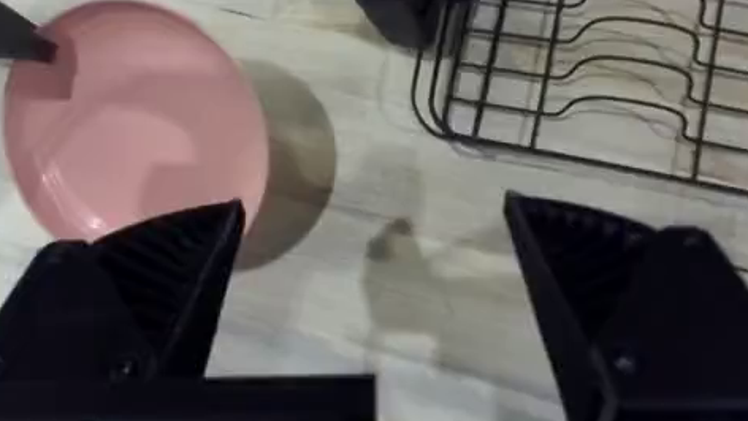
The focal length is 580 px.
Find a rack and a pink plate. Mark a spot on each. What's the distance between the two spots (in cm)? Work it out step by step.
Rack: at (671, 72), depth ≈ 42.1 cm
Pink plate: at (135, 136), depth ≈ 38.1 cm
Offset in the image plane ≈ 37.6 cm
Depth offset = 42.1 − 38.1 = 4.0 cm
Distance = √(offset in the image plane² + depth offset²) = √(37.6² + 4.0²) = 37.8 cm
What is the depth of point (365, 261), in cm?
43.5
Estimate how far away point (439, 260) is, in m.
0.43
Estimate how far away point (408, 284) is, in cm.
42.8
